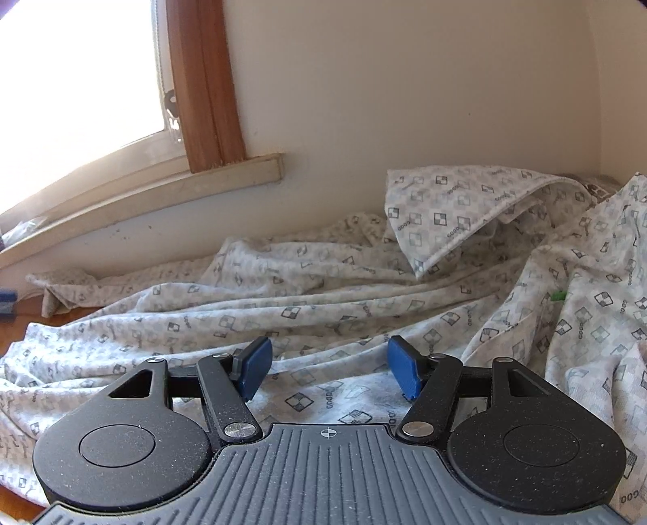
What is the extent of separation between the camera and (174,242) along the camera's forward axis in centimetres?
35.7

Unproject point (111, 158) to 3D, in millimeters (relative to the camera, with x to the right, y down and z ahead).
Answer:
(-365, -200, 383)

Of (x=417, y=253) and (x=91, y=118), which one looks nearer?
(x=417, y=253)

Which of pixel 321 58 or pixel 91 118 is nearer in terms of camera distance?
pixel 321 58

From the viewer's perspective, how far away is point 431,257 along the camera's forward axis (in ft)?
0.598

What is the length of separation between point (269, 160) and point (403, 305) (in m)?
0.234

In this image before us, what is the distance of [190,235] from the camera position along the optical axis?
35.6 centimetres

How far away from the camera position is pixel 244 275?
0.251 metres

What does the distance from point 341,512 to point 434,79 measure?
1.350ft

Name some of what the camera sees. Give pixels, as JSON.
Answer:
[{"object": "patterned garment", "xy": [324, 299]}]

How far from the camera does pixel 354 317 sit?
0.181 meters

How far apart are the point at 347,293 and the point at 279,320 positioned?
0.047 meters

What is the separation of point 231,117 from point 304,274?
0.694ft

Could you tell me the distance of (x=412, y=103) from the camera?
1.036ft

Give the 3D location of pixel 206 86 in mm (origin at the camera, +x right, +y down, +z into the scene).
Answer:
(-138, -216, 272)

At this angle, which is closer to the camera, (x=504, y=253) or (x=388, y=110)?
(x=504, y=253)

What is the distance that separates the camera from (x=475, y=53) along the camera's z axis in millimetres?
286

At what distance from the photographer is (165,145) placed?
38.7 cm
